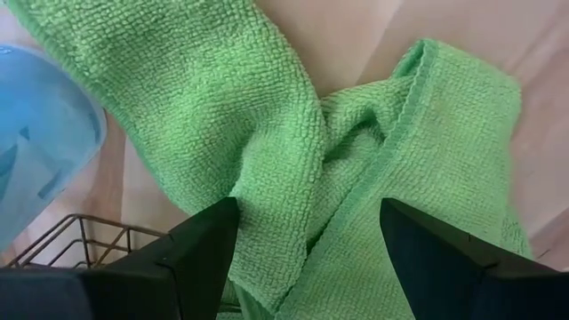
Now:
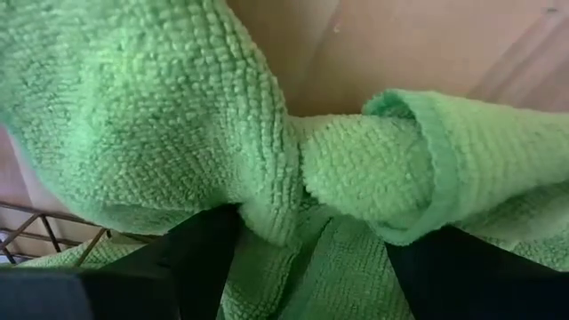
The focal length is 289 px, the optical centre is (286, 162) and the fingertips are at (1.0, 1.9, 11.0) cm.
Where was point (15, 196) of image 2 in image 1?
[114, 214]
